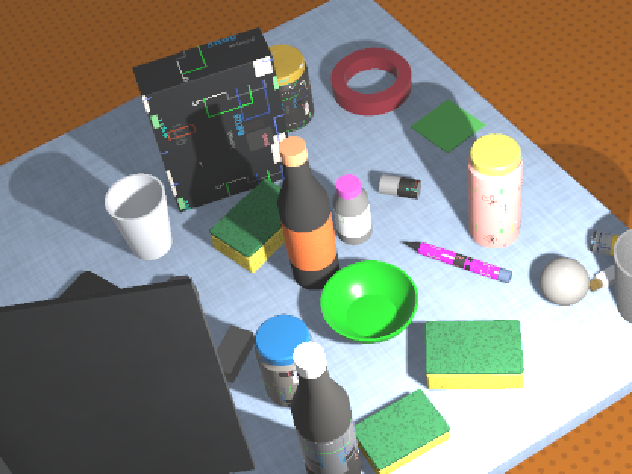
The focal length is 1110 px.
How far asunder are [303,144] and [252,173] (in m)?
0.264

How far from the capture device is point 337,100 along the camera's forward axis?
1.580 m

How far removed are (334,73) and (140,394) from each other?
27.83 inches

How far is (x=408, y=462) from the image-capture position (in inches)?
48.23

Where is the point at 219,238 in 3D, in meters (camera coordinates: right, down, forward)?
(-0.123, 0.002, 1.409)

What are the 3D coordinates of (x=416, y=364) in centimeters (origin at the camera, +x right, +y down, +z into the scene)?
(11.6, 14.8, 130.4)

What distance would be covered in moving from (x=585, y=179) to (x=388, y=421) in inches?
54.15

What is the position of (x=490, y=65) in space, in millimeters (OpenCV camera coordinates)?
(424, -417, 2723)

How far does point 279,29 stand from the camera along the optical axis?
1.700 m

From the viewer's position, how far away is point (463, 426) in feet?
4.095

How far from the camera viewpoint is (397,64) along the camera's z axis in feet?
5.203

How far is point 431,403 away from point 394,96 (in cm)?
48.7

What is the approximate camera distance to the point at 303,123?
5.091ft

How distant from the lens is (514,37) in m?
2.777

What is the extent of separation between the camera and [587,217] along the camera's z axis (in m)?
1.408

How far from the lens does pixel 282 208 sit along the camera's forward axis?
128.3 cm
